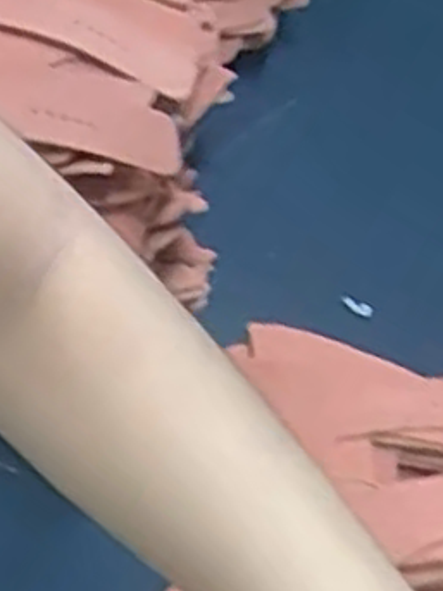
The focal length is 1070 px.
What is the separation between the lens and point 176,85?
1.706 ft

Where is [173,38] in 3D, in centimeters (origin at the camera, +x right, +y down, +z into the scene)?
(-2.4, -13.0, 54.6)

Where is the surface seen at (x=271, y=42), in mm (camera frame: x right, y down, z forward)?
(40, -202, 861)

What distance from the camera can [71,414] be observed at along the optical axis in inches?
12.83

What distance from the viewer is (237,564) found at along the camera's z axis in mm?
322

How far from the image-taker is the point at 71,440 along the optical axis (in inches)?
12.98

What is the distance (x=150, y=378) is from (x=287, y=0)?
24.04 inches

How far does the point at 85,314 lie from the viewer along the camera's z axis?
32.1 cm

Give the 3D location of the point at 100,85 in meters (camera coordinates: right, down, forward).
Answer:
(-0.058, -0.102, 0.527)

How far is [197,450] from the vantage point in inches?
12.77

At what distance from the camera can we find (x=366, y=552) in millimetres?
329

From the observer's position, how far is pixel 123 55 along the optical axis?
1.738 feet

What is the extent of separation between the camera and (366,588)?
321 mm
